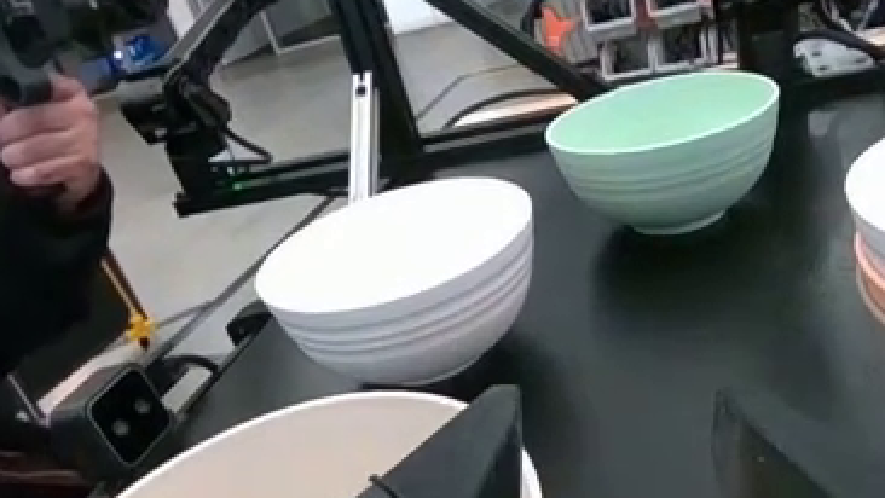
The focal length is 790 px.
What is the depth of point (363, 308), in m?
0.356
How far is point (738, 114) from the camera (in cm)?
53.3
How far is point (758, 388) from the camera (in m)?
0.358
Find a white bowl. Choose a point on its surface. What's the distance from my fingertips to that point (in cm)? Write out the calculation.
Where the fingertips would meet: pixel (616, 415), depth: about 10.9 cm
White bowl: pixel (383, 313), depth: about 35.7 cm
Ahead = object depth - fingertip depth = 35.7 - 10.9 = 24.8 cm
Right of the fingertips: about -8.2 cm
Down from the fingertips: about -0.5 cm
Total distance = sqrt(ahead^2 + right^2 + down^2) = sqrt(24.8^2 + (-8.2)^2 + (-0.5)^2) = 26.1 cm
